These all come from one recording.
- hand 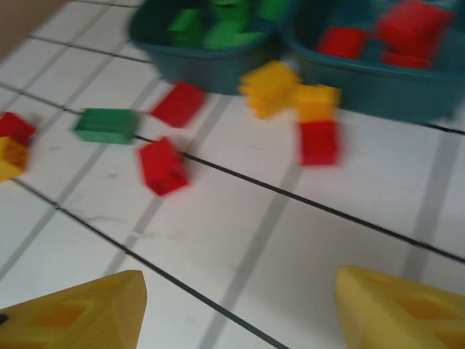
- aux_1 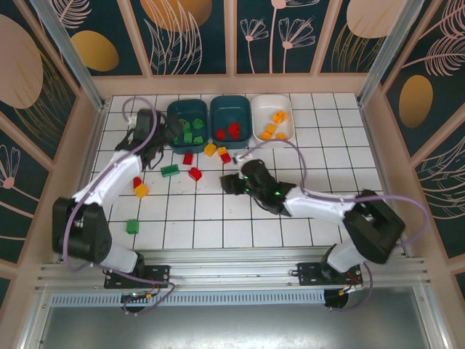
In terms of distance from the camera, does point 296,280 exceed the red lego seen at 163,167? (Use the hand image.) no
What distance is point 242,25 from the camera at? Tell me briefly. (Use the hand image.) 33.1 cm, roughly.
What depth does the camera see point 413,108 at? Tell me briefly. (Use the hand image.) Somewhere near 21.1 cm.
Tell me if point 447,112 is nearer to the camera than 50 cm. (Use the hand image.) yes
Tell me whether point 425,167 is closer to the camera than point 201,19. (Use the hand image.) yes
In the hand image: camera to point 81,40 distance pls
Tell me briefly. Depth: 42.9 cm.
